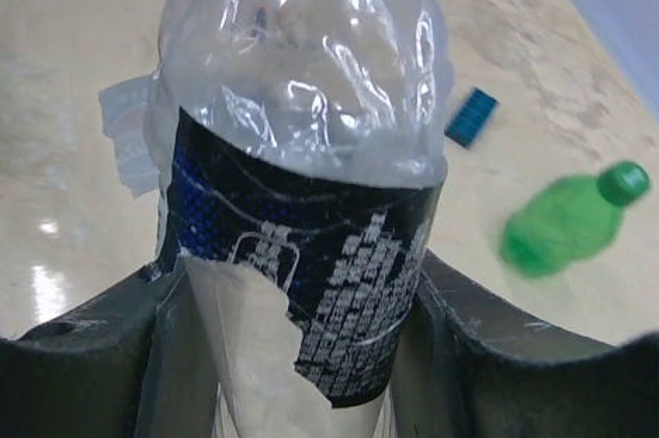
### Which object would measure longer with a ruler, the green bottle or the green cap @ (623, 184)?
green bottle

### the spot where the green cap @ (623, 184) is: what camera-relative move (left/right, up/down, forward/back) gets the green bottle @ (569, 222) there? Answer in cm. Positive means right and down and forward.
1.7, -3.2, -4.4

